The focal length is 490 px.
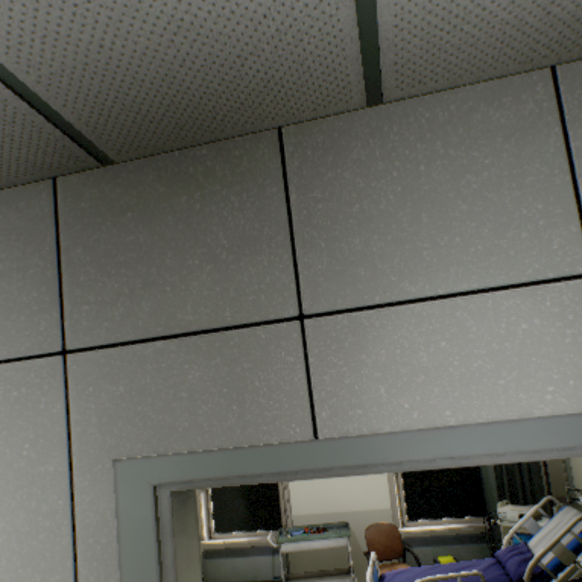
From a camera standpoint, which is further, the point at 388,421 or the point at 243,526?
the point at 243,526

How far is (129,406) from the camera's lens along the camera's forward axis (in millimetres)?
1731

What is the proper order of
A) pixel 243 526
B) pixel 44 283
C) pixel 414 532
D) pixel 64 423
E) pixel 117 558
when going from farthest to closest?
pixel 243 526 → pixel 414 532 → pixel 44 283 → pixel 64 423 → pixel 117 558

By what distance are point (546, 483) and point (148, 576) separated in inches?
214

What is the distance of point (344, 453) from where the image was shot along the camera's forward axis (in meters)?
1.49

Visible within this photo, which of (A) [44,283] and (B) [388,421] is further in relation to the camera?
(A) [44,283]

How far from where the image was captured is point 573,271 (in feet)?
4.94

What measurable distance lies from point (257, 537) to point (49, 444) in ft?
17.5

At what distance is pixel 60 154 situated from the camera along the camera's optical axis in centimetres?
186

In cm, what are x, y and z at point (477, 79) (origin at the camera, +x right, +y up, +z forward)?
(61, 67, 169)

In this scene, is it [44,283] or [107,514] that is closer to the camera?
[107,514]

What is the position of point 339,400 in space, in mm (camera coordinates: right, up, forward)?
(163, -370, 1569)

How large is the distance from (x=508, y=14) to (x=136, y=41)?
3.30ft

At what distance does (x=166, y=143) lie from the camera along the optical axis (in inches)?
73.2

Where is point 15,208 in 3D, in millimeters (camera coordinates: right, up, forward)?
(-1092, 306, 2040)

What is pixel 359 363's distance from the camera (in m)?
1.58

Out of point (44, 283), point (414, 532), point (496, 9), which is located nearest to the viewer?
point (496, 9)

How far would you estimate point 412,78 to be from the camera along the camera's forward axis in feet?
5.41

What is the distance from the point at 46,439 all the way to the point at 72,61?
1.25m

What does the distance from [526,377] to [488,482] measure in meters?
4.77

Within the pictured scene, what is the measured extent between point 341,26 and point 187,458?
1.37 metres

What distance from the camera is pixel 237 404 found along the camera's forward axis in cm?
164

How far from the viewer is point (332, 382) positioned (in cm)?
159
